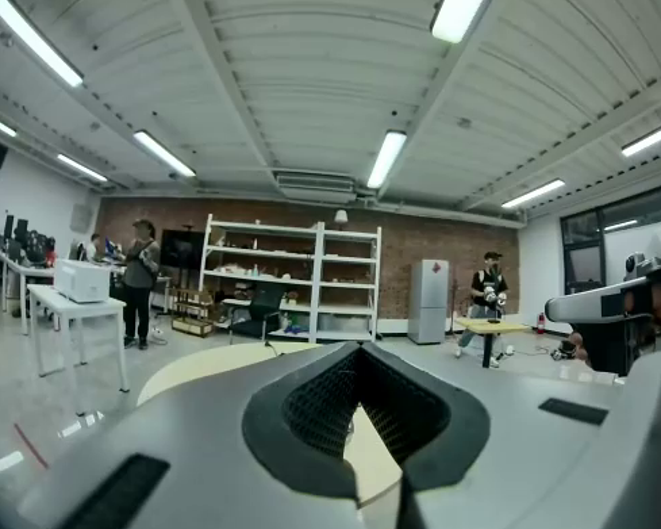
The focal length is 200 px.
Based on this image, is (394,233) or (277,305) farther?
(394,233)

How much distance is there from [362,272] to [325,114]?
2.71m

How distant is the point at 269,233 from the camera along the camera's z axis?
3634 millimetres

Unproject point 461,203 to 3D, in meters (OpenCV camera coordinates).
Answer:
(2.754, -1.257, 3.624)

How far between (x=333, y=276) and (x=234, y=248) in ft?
5.85

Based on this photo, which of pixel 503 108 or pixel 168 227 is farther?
pixel 168 227

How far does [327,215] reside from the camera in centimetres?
385.2

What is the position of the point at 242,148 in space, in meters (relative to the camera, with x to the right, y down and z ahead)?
(-1.330, -1.658, 2.618)

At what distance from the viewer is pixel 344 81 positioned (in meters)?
1.40

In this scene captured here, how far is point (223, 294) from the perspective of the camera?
343.7 cm

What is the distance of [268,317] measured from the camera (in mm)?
2408

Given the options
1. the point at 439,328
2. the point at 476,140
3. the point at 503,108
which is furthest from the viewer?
the point at 439,328

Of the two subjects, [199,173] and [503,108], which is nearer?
[503,108]

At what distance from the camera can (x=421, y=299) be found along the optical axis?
324.3 centimetres

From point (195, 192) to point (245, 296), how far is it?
2.53 m

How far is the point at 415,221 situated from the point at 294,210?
2454mm

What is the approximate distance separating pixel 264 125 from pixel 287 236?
199.7 centimetres

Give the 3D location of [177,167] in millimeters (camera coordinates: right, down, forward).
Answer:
(-2232, -1316, 2412)

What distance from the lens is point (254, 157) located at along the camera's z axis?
286.1 centimetres

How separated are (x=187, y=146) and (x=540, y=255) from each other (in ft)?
23.60

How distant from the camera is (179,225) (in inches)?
149.64

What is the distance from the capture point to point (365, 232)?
12.609 ft

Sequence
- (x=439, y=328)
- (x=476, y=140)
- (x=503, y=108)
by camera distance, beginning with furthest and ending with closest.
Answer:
(x=439, y=328)
(x=476, y=140)
(x=503, y=108)
